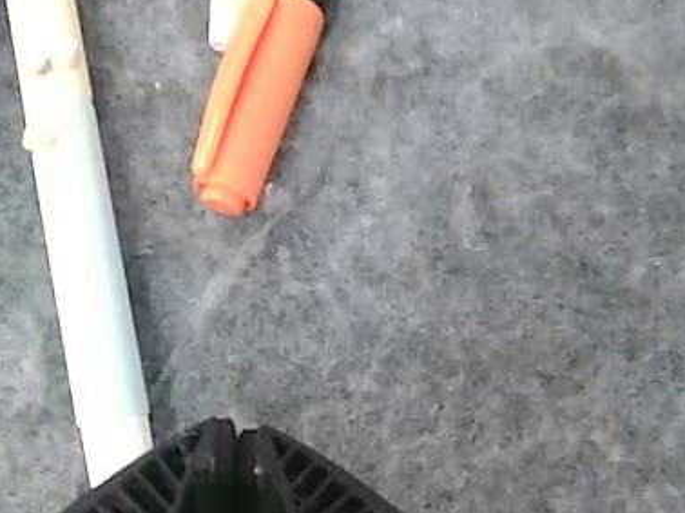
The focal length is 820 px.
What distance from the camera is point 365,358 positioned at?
14.2cm

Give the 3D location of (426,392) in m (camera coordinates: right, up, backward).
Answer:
(0.014, -0.023, -0.142)

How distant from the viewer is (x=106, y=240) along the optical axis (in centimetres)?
13.7

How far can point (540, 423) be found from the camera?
0.466 feet

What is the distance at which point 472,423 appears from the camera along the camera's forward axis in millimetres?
141

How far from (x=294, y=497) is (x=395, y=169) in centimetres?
6.6

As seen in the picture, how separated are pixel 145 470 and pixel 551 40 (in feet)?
0.348

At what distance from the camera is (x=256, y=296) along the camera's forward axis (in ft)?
0.468

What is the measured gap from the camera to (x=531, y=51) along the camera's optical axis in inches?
6.19

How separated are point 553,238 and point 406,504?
0.175ft

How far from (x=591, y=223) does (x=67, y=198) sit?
0.299ft

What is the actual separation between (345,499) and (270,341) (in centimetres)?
4.0

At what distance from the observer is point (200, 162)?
0.137 metres

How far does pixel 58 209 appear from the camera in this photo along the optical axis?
0.135m

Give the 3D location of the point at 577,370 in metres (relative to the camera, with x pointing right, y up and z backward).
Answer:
(0.040, -0.020, -0.145)

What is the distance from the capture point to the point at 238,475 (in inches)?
4.75

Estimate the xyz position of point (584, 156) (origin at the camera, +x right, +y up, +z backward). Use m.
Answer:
(0.043, 0.018, -0.153)
